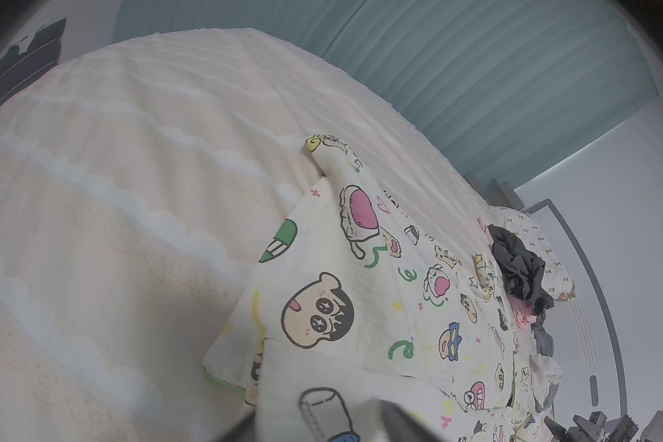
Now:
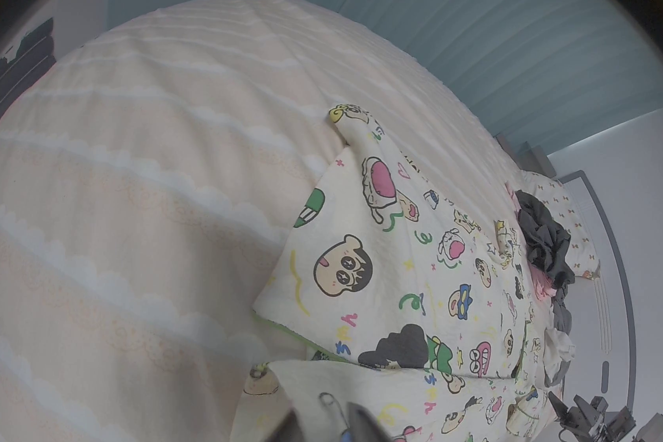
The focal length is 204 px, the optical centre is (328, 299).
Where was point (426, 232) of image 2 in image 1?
[410, 268]
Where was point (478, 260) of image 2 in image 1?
[462, 296]
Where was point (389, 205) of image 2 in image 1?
[371, 238]
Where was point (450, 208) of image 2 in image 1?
[431, 244]
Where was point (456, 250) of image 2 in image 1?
[441, 286]
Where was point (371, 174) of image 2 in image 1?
[350, 204]
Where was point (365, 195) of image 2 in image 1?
[343, 228]
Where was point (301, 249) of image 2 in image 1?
[267, 290]
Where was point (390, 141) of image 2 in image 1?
[369, 174]
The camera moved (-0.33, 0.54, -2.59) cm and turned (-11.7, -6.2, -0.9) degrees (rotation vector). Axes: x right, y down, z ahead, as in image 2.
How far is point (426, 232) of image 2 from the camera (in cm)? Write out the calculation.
Same point in image 1: (410, 268)
Lens distortion: too large to triangulate
Estimated depth: about 19.3 cm
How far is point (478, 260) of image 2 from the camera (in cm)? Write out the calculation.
Same point in image 1: (462, 296)
Lens distortion: too large to triangulate
Estimated depth: about 24.9 cm
